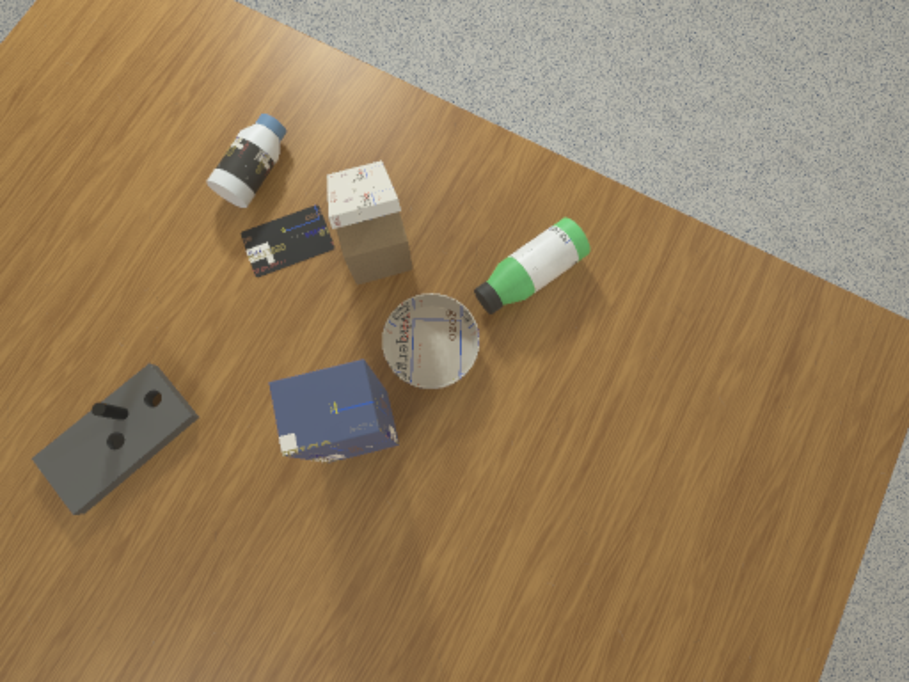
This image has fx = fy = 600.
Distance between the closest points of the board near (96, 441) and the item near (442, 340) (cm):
18.8
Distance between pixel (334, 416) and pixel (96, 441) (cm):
28.5
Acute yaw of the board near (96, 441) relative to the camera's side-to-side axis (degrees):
42
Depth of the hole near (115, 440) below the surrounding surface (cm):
1.2
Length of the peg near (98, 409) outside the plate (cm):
3.9
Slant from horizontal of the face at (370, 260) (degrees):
89
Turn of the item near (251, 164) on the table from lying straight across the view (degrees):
63
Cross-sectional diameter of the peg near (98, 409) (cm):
1.2
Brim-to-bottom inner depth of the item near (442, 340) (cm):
2.2
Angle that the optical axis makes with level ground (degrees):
77
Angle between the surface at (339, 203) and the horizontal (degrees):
47
